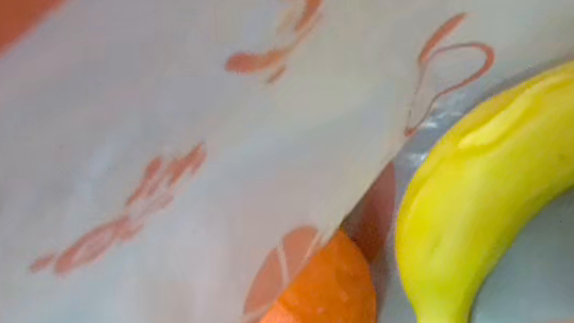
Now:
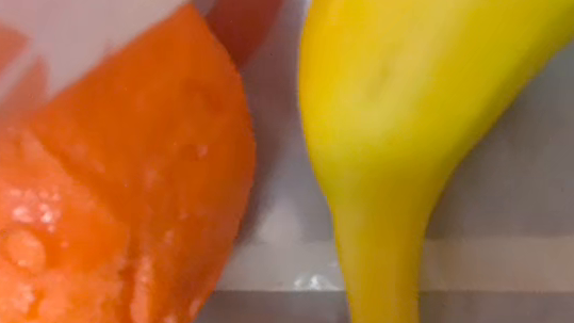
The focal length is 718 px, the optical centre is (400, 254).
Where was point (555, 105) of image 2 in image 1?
[533, 260]
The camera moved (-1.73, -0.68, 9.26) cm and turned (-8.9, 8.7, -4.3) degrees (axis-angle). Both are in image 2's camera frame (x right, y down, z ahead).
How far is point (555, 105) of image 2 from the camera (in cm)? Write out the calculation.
Same point in image 1: (533, 260)
Lens distortion: small, but non-square pixels can throw off triangulation
Depth ≈ 11.5 cm
